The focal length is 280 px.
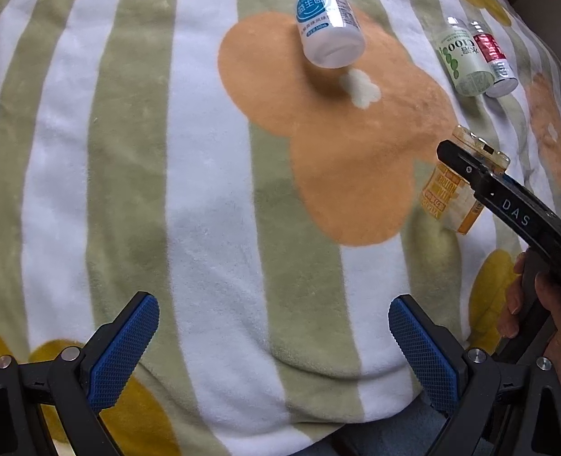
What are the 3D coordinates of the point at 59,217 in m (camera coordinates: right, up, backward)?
(-0.156, 0.008, -0.152)

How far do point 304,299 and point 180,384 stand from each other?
0.112m

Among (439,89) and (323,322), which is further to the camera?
(439,89)

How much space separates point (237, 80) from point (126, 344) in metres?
0.203

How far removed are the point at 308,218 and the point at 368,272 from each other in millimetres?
66

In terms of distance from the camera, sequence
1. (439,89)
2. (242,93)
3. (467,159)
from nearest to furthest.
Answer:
(467,159)
(242,93)
(439,89)

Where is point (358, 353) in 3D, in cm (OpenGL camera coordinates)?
(6.3, -10.1, -20.2)

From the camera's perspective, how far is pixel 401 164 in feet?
0.759

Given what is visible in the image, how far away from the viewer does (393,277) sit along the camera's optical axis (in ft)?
0.697

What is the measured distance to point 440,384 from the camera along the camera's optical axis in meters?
0.065

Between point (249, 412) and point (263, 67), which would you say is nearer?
point (249, 412)

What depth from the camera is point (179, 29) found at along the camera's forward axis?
19.9 cm

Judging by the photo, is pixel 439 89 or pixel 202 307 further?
pixel 439 89

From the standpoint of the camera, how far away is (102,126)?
0.540ft

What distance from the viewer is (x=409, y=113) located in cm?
25.0

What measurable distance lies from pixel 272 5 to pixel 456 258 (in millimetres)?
327

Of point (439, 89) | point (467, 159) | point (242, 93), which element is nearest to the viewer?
point (467, 159)

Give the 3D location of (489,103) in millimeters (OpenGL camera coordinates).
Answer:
(332, 195, -314)

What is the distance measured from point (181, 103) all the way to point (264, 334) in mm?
180

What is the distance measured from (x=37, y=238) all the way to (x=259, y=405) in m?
0.211

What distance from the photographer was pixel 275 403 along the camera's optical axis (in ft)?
0.606

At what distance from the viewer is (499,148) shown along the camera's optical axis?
29.9 cm

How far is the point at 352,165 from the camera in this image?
0.215 metres
